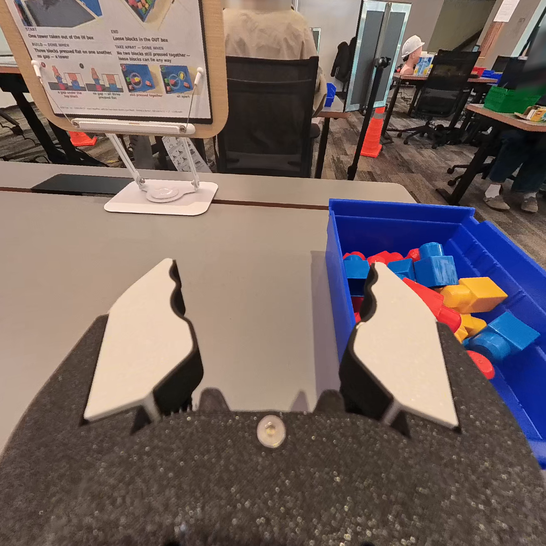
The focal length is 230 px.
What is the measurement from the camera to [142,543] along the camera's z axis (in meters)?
0.036

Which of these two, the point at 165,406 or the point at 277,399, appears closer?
the point at 165,406

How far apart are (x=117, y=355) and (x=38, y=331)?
33.2cm

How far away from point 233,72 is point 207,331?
108.0cm

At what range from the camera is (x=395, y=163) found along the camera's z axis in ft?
9.504

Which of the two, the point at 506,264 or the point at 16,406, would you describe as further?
the point at 506,264

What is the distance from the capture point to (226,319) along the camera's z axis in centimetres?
30.8

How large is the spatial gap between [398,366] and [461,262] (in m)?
0.366

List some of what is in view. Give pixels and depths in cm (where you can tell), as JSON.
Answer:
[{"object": "blue bin", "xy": [335, 283]}, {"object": "block", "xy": [435, 270], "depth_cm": 28.2}]

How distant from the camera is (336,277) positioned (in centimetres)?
27.8

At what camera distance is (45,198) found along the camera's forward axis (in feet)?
1.726

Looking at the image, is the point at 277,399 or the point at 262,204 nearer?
the point at 277,399

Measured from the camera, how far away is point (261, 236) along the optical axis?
44.6 cm

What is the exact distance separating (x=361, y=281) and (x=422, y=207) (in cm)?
16.3

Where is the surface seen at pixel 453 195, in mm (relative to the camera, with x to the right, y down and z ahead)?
(1637, -702, 2075)

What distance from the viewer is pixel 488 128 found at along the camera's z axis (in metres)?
2.243

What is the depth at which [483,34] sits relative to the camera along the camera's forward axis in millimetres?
4793

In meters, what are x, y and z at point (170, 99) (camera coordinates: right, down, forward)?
(-0.175, -0.297, 0.391)
